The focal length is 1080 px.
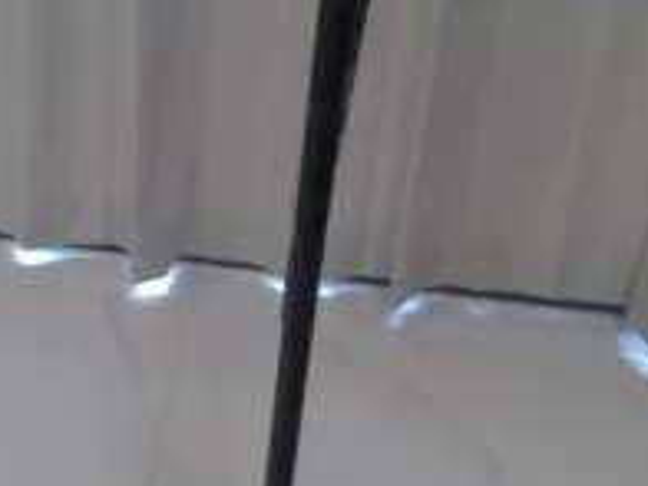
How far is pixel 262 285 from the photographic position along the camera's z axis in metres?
1.600

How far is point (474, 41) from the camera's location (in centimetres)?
144.4

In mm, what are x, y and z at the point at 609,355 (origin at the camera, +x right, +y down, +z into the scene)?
(409, 161, 1607)

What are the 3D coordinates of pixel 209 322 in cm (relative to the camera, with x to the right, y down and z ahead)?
(-16.3, 11.0, 151.4)

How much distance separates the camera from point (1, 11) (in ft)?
4.594

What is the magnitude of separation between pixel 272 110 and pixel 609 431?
0.625m

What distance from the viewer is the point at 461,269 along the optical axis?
5.487ft

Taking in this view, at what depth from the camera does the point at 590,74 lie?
4.849ft

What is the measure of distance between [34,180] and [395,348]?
57.1 centimetres

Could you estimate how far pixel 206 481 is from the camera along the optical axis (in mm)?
1288

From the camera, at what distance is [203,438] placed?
1.340 meters

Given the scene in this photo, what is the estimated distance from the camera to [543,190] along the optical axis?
157.8 centimetres

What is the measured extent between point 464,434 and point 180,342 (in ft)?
1.302

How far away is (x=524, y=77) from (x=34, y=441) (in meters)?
0.795

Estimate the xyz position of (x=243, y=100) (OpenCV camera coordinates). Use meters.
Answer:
(-0.114, -0.197, 1.488)

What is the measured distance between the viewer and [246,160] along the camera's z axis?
1.547m
